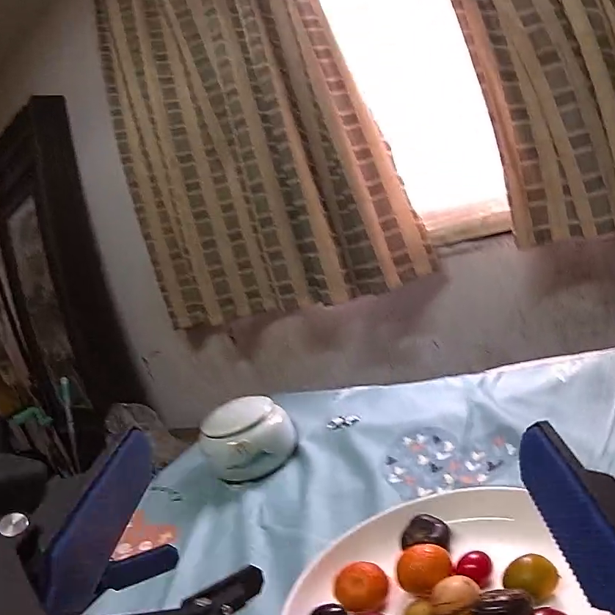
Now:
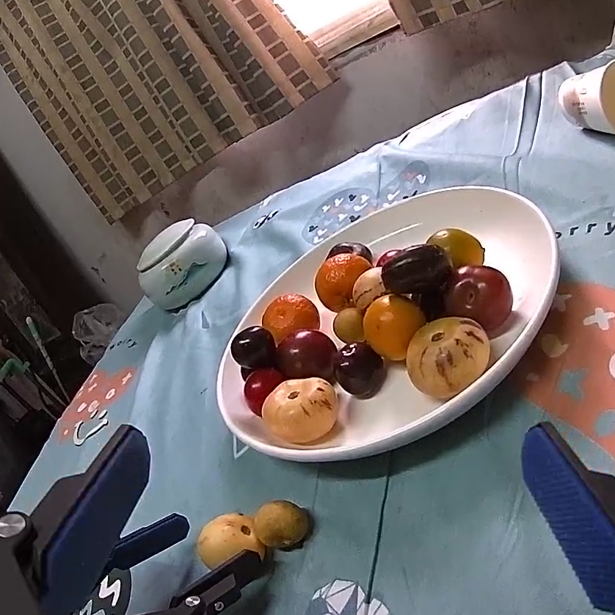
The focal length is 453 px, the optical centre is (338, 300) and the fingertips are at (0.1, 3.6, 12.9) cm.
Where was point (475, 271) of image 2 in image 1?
out of view
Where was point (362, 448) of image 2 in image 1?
out of view
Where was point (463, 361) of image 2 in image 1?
out of view
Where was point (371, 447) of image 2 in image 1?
out of view
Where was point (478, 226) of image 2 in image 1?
[558, 549]
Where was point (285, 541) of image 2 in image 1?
out of view
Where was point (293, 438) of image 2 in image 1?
out of view
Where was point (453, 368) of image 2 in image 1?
out of view
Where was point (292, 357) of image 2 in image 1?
out of view
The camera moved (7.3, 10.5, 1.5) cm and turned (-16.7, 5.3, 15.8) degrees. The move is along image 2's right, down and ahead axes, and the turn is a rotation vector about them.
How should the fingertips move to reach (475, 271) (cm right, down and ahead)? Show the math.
Same point in image 1: out of view, so can't triangulate
Depth ≈ 24.5 cm
Right of the camera ≈ 7.7 cm
Down from the camera ≈ -1.6 cm
From the fingertips = (right, down, depth) - fingertips = (7.7, -1.6, 24.5) - (0.1, 3.6, 12.9) = (7.6, -5.2, 11.6) cm
If I closed now, would that point be between the fingertips? no
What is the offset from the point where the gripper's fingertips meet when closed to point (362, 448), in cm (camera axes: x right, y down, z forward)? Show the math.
Same point in image 1: out of view, so can't triangulate
Depth ≈ 20.3 cm
Right of the camera ≈ 1.1 cm
Down from the camera ≈ 6.9 cm
From the fingertips = (right, down, depth) - fingertips = (1.1, 6.9, 20.3) - (0.1, 3.6, 12.9) = (1.0, 3.3, 7.4) cm
If I closed now, would that point be between the fingertips? no
